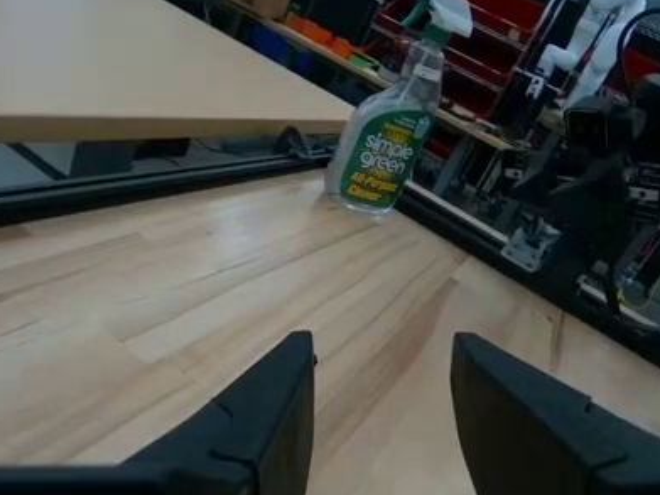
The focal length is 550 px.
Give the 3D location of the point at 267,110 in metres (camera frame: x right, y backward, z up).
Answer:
(-0.091, -0.815, 0.201)

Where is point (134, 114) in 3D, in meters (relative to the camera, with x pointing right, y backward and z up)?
(-0.202, -0.575, 0.138)

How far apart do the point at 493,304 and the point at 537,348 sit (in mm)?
76

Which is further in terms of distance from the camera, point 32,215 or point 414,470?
point 32,215

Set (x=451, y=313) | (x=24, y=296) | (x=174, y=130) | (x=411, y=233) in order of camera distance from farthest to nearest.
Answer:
(x=411, y=233)
(x=174, y=130)
(x=451, y=313)
(x=24, y=296)

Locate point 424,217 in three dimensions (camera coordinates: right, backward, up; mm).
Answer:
(137, -791, 43)

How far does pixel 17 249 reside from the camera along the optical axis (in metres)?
0.371

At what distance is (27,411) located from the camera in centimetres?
26.6

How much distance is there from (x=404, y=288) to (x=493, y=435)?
49.5 cm

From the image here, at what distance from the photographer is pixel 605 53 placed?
2.608 metres

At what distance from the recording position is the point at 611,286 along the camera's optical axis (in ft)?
2.305

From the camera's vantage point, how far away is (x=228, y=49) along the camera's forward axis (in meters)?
1.121

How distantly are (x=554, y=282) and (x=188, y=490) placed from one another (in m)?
0.754

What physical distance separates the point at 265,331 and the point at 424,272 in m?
0.280

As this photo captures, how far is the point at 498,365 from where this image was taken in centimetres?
8.7

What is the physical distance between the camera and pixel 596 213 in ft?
1.797

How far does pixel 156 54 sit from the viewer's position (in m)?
0.828

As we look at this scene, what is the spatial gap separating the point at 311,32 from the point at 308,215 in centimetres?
287.0

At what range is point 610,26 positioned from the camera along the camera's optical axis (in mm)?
2602

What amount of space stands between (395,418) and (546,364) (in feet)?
0.816

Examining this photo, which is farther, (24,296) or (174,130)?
(174,130)

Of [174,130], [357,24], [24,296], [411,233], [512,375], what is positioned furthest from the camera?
[357,24]

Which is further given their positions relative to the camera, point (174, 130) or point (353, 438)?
point (174, 130)
